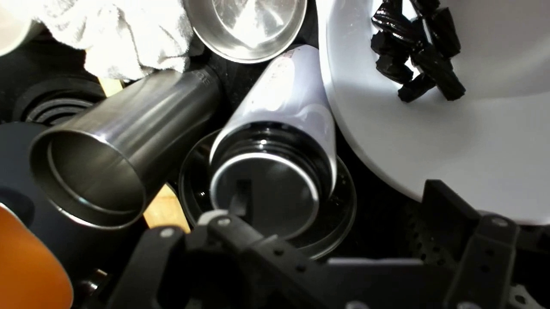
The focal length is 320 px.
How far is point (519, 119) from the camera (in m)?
0.282
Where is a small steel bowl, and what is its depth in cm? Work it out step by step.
Position in the image: (247, 29)
Edge pixels: (195, 31), (298, 31)
Apparent size = 298 − 195 = 103 px
Physical size ≈ 9.5 cm
Depth = focal length × physical size ÷ apparent size = 320 × 9.5 ÷ 103 = 29.5 cm
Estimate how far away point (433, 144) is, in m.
0.273
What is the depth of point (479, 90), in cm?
30.6
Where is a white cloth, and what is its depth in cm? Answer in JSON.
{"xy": [132, 33], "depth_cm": 27.1}
